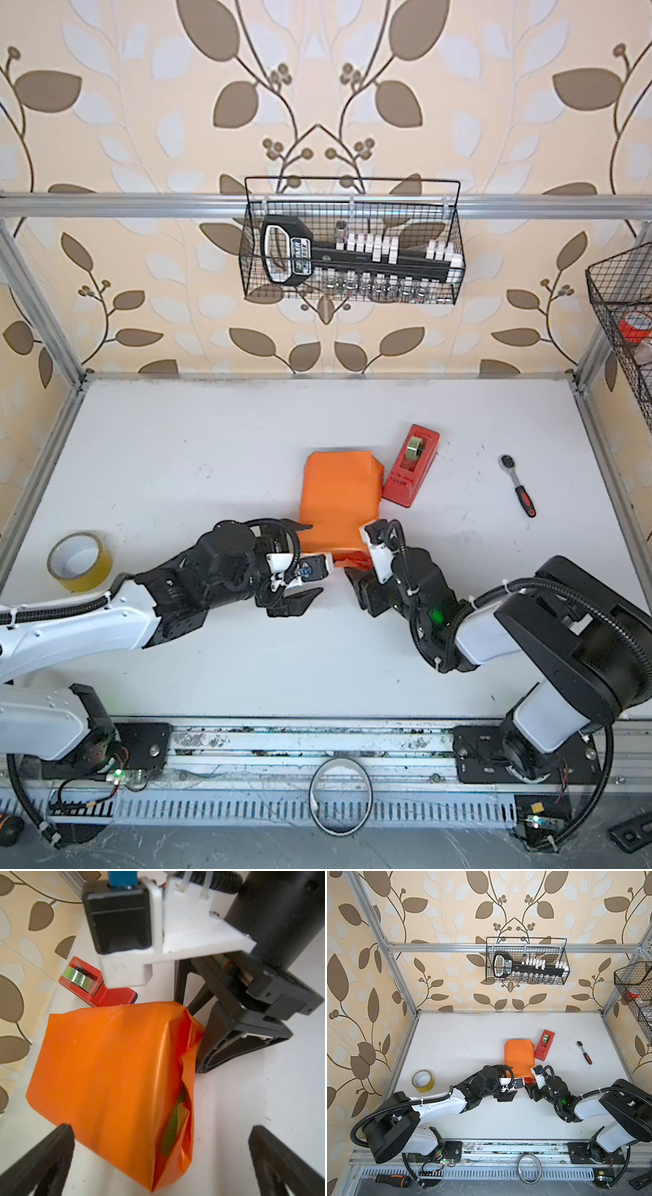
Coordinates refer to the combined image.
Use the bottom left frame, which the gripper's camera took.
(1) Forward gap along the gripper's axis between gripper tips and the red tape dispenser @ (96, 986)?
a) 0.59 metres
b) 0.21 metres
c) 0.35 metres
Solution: b) 0.21 metres
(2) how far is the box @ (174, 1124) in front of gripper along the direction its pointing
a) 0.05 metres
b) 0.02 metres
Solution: a) 0.05 metres
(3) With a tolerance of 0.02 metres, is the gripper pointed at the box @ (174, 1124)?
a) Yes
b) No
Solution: b) No
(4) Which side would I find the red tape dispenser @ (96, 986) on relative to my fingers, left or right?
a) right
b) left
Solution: b) left
